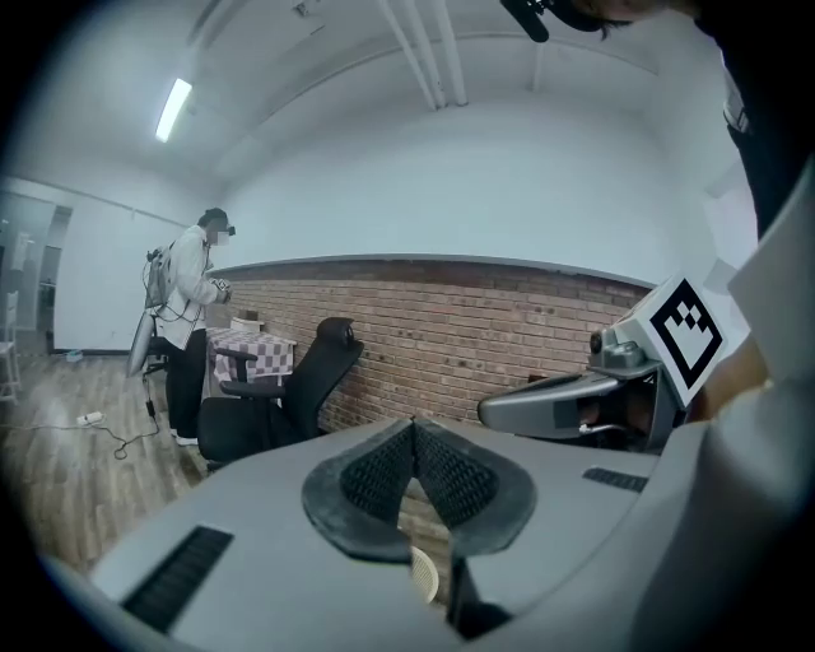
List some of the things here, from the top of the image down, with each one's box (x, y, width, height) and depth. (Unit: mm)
1. black office chair: [199, 317, 165, 153], 585 mm
2. checkered tablecloth: [206, 327, 91, 55], 1278 mm

